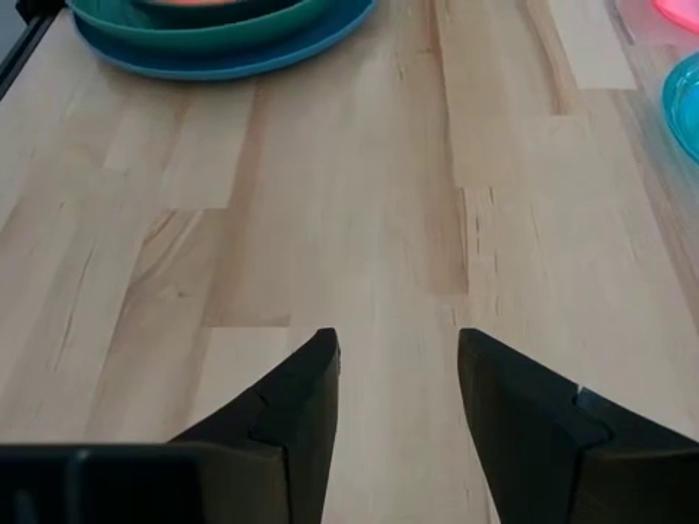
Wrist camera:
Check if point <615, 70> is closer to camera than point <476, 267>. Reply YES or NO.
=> NO
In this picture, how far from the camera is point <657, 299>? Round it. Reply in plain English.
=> I'd say 24 centimeters.
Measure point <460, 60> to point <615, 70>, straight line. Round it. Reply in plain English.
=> Roughly 11 centimeters in a straight line.
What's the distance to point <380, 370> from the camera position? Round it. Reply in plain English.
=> About 23 centimeters from the camera.
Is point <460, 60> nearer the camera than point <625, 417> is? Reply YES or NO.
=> NO
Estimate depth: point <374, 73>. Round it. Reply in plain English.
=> It's about 35 centimeters away.
